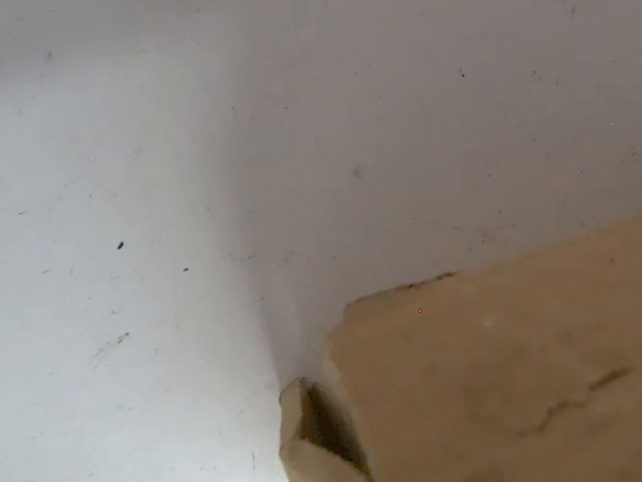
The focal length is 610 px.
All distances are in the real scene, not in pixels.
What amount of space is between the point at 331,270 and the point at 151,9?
114 millimetres

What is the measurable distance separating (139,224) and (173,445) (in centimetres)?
7.7

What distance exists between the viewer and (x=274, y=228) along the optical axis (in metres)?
0.247

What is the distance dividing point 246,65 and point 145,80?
37 mm

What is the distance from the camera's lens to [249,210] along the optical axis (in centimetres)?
24.5

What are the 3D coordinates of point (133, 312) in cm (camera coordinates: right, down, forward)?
(-6.5, 2.2, 24.2)

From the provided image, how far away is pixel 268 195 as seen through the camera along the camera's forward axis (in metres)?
0.246

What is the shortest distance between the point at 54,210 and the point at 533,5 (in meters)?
0.206

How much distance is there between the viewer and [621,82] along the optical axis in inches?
10.37

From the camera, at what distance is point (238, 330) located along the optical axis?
0.248 metres

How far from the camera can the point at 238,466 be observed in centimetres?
25.2

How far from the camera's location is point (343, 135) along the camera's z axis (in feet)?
0.814

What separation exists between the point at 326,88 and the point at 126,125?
0.075m

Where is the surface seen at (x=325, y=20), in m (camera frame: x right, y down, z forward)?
(0.003, -0.084, 0.244)

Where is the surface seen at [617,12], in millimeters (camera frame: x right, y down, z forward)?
(139, -100, 260)

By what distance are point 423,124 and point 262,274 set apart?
86 mm

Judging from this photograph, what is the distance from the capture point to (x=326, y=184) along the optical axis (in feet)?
0.815

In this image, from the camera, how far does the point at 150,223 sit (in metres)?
0.241
